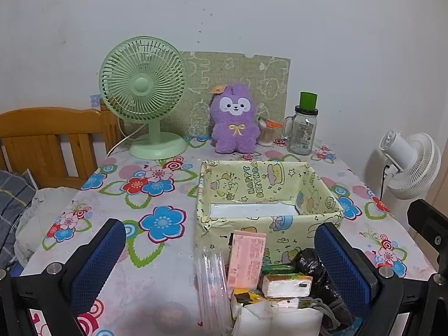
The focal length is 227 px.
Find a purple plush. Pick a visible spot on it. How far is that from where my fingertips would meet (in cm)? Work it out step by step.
Where the fingertips would meet: at (218, 214), depth ≈ 13.1 cm
Purple plush: at (235, 119), depth ≈ 64.3 cm
Forward = object depth - fingertip depth = 64.3 - 13.1 = 51.2 cm
Right of the fingertips ≈ 4.4 cm
Down from the fingertips ≈ -13.7 cm
Distance = √(forward² + right² + down²) = √(51.2² + 4.4² + (-13.7)²) = 53.2 cm
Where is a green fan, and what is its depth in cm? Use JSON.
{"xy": [143, 94], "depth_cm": 48.8}
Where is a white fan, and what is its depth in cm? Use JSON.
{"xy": [404, 160], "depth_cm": 65.2}
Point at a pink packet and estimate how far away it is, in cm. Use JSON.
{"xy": [247, 259], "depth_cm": 25.4}
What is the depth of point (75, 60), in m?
0.64
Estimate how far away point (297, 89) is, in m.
0.73
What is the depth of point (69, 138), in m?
0.73
